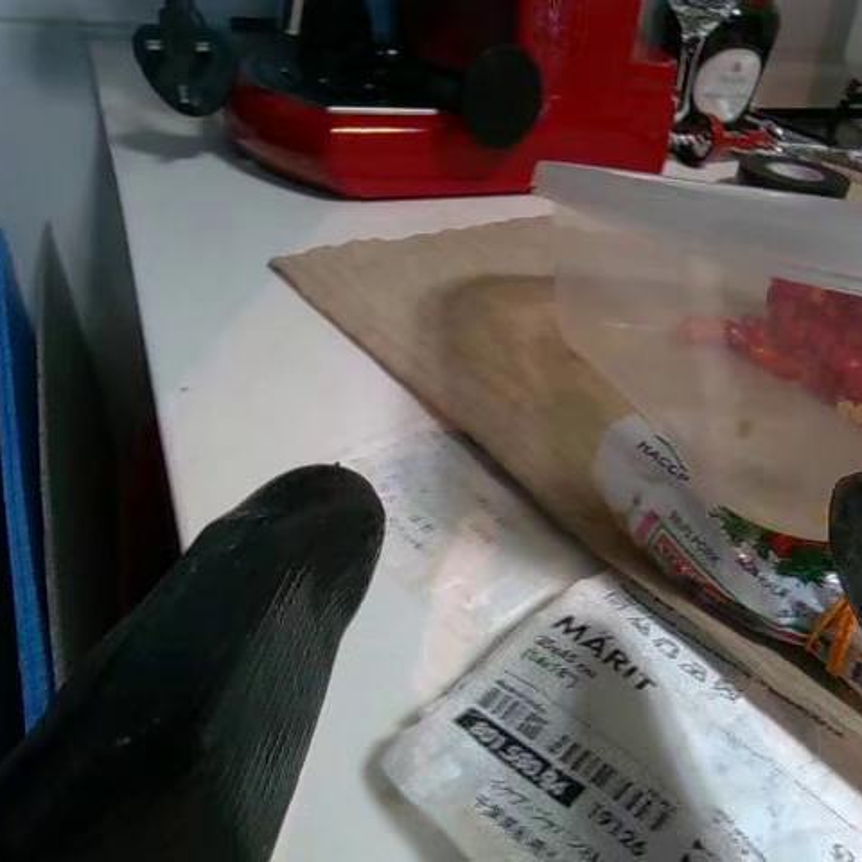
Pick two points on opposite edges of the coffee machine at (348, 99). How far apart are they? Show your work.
Actual size ≈ 28.4 cm
Edges: (166, 99), (672, 99)
Size in the image = 672 - 166 = 506 px
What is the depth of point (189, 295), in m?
0.283
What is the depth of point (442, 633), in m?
0.160
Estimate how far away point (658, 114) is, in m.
0.443
